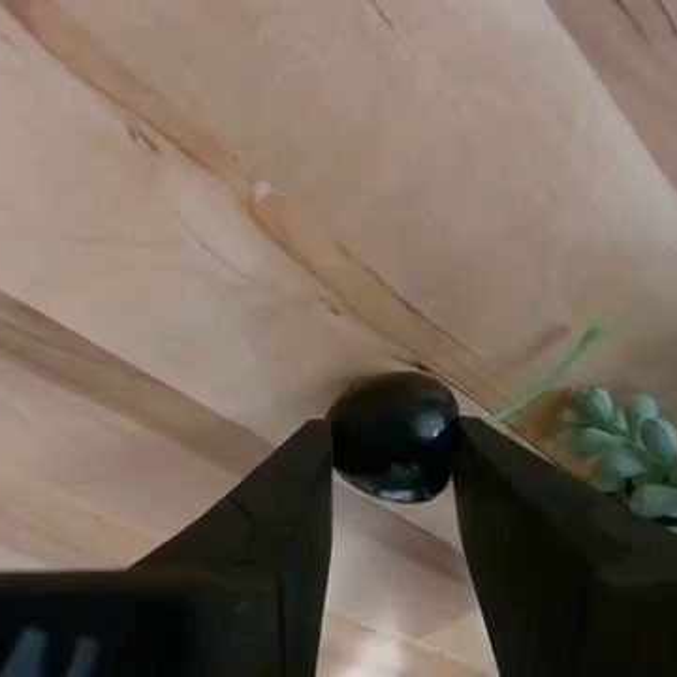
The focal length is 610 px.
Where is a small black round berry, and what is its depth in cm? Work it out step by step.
Pixel: (392, 437)
Endpoints: (393, 373), (393, 501)
Apparent span = 501 − 373 = 128 px
Real span ≈ 2.4 cm
Distance = focal length × real span / apparent span = 610 × 2.4 / 128 = 11.4 cm
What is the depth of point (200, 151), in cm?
9.1
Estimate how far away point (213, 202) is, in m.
0.097
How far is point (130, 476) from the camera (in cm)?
13.3
